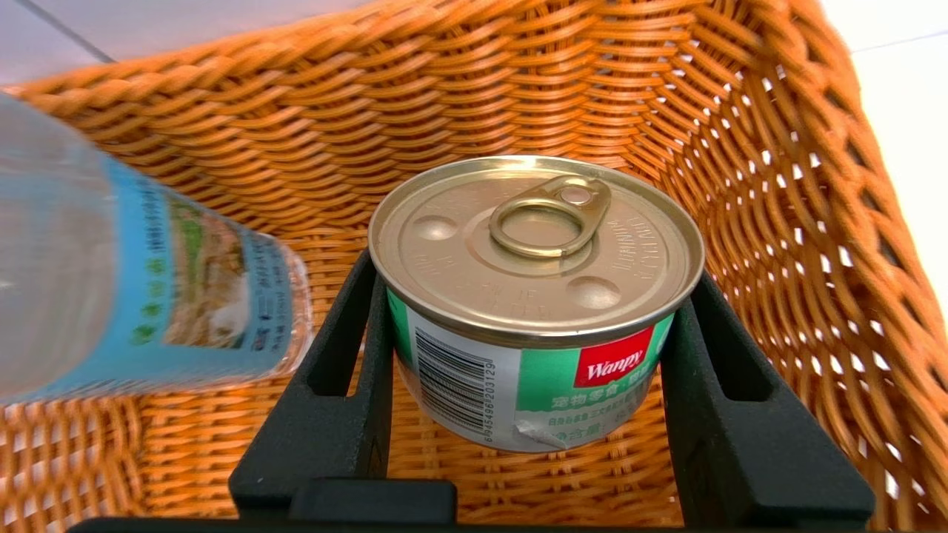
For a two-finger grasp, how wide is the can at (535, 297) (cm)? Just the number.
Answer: 6.7
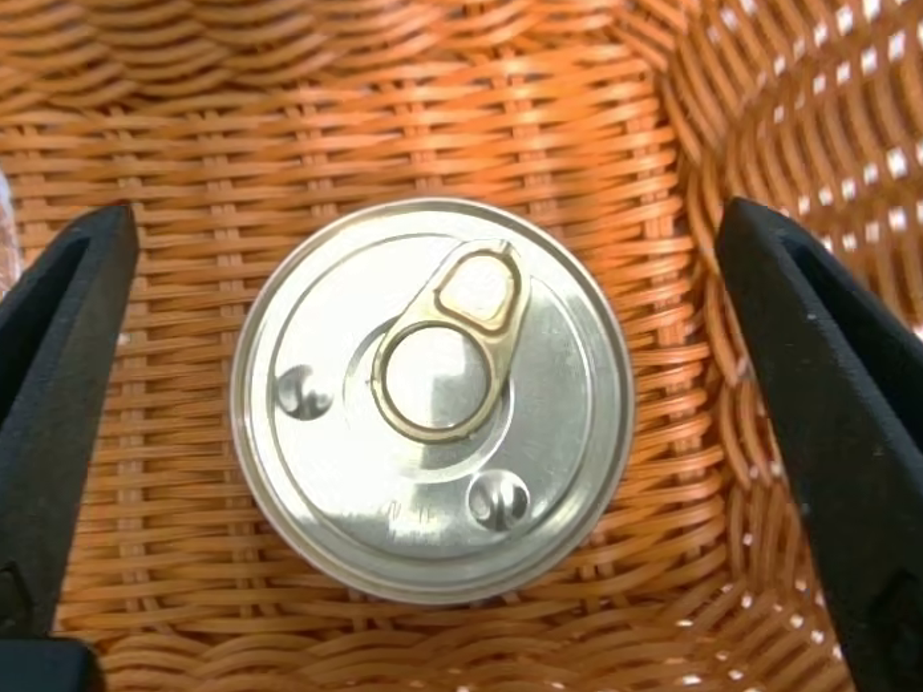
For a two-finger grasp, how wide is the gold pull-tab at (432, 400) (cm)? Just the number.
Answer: 2.0
